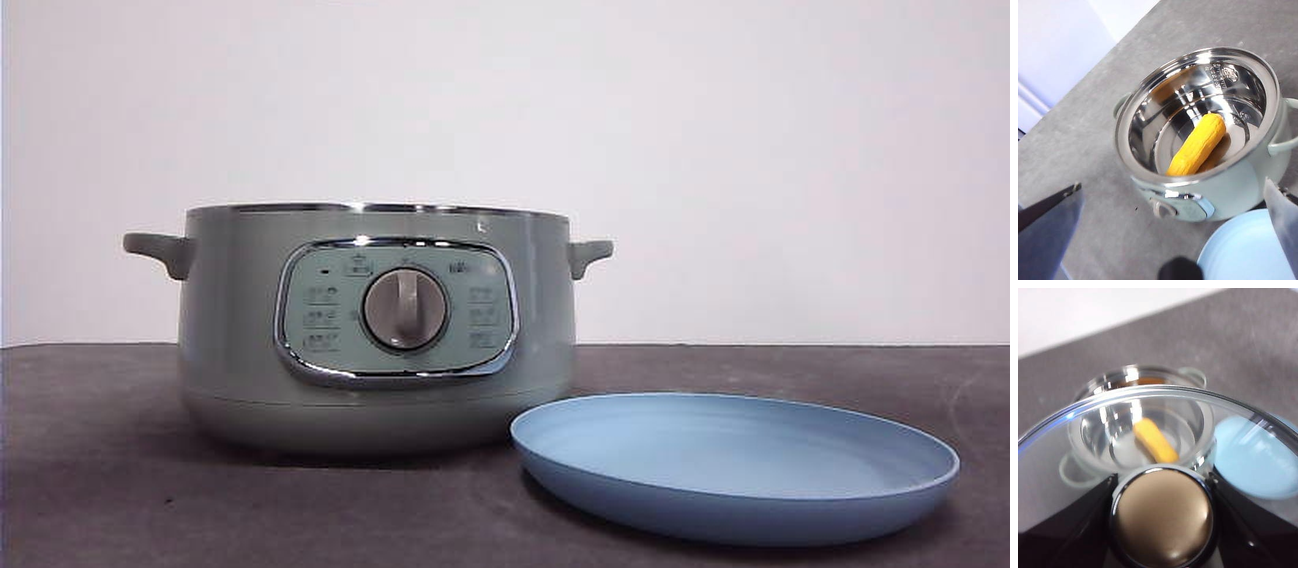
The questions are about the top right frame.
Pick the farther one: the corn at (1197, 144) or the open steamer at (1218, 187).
The corn
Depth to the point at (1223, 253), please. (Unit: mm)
About 353mm
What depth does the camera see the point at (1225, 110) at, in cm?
About 44.4cm
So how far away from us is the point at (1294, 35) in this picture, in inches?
About 20.9in
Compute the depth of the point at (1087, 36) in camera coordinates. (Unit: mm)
About 1363mm
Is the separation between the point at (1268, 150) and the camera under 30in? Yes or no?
Yes
